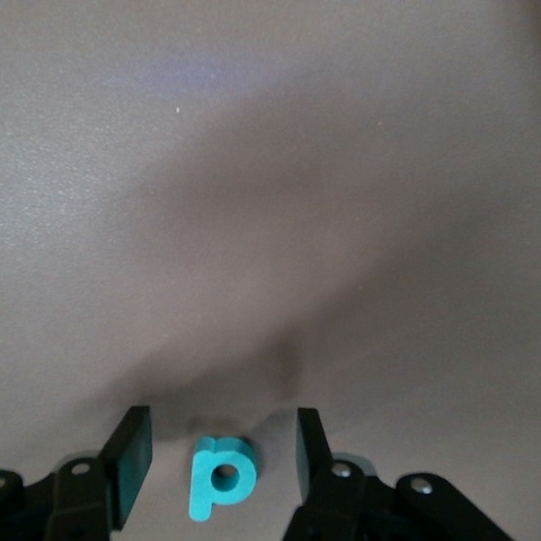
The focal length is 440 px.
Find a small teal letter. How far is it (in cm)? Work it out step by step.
Location: (211, 487)
Edges: (223, 437), (223, 504)
Size in pixels = 504 - 437 = 67 px
Actual size: about 2.5 cm
Distance = focal length * actual size / size in pixels = 440 * 2.5 / 67 = 16.4 cm
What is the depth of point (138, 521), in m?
0.173
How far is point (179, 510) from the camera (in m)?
0.173
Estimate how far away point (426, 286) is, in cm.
15.8
